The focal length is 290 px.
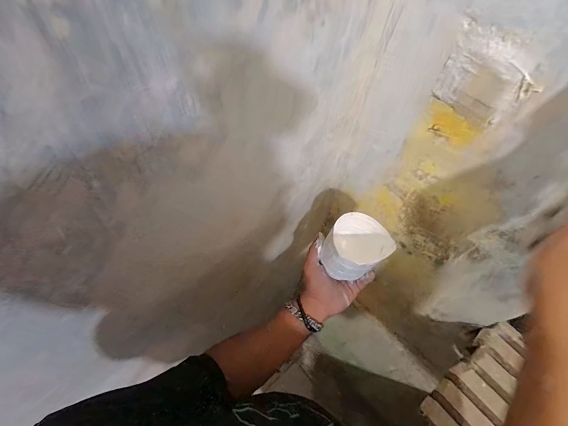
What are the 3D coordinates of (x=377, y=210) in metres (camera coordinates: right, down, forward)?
(0.183, -0.004, 0.573)

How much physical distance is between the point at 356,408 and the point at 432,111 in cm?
121.0

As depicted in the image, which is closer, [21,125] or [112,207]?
[21,125]

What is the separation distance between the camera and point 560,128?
0.30 metres

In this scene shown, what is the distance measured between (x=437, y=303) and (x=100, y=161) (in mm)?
616

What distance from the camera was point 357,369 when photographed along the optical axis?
1261mm

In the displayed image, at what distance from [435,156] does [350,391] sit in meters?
1.15

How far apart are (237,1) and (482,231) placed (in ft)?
1.40

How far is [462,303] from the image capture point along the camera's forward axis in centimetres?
54.3

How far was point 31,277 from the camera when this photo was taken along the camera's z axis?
24.7cm

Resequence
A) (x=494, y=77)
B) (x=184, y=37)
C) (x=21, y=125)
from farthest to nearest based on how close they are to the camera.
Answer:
(x=494, y=77) → (x=184, y=37) → (x=21, y=125)

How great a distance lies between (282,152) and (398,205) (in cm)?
25.0

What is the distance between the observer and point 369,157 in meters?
0.52

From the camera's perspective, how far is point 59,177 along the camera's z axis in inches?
8.05

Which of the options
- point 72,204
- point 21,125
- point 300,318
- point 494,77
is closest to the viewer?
point 21,125

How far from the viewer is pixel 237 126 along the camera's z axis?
11.81 inches

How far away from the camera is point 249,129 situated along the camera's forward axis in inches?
12.51

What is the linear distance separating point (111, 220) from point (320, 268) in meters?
0.32

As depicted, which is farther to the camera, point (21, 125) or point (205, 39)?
point (205, 39)

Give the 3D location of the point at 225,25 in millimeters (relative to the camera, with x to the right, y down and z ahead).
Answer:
(-42, -135, 212)

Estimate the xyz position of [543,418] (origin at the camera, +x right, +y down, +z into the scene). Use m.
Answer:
(0.221, 0.174, 0.250)

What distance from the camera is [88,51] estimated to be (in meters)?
0.17

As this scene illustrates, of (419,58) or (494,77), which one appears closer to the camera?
(494,77)
